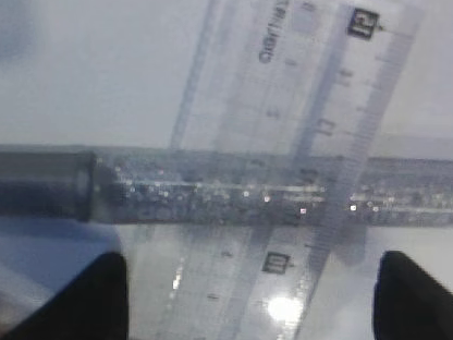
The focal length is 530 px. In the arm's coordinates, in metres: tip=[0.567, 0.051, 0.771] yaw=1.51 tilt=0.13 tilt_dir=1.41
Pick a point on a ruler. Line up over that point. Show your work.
Ruler: at (291, 179)
Where the gripper would land: (252, 290)
Offset right in the image ≈ 0.007 m
Offset up in the image ≈ 0.027 m
Image right, in the arm's axes = (cos(yaw), sin(yaw)) = (cos(1.51), sin(1.51)) = (0.061, 0.998)
Image up, in the arm's axes = (-sin(yaw), cos(yaw)) = (-0.998, 0.061)
Move = offset right × image right + offset up × image up = 0.007 × (0.061, 0.998) + 0.027 × (-0.998, 0.061) = (-0.027, 0.009) m
New position = tip + move = (0.567, 0.051) + (-0.027, 0.009) = (0.540, 0.060) m
Distance to move = √((-0.027)² + 0.009²) = 0.028 m
Lined up before moving (within 0.02 m)? 0.028 ≥ 0.02, so no
